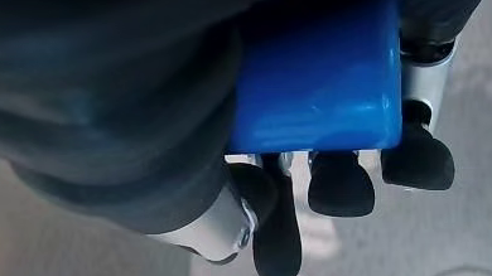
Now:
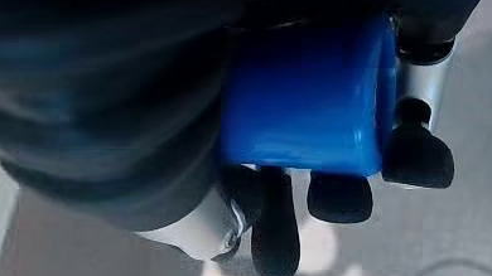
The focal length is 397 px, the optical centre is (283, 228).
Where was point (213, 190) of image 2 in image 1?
on the gripper
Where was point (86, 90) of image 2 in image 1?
on the gripper
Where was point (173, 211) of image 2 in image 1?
on the gripper
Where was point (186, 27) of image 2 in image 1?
on the gripper
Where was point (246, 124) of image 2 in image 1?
on the gripper
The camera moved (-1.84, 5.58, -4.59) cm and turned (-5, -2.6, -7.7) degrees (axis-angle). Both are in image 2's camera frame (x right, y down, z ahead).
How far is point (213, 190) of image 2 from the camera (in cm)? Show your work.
In image 1: it moves with the camera, so can't triangulate
Depth ≈ 9.8 cm
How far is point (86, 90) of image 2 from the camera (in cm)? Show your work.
In image 1: it moves with the camera, so can't triangulate
Depth ≈ 5.4 cm
